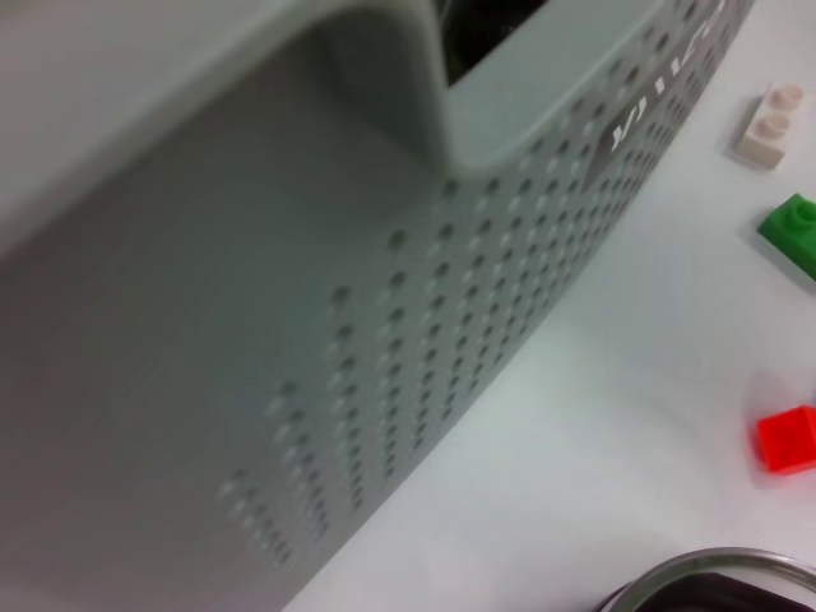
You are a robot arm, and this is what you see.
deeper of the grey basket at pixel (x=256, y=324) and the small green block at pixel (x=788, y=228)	small green block
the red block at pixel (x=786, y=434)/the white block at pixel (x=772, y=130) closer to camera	red block
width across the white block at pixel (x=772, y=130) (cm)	1.5
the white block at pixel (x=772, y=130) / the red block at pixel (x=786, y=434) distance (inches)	4.3
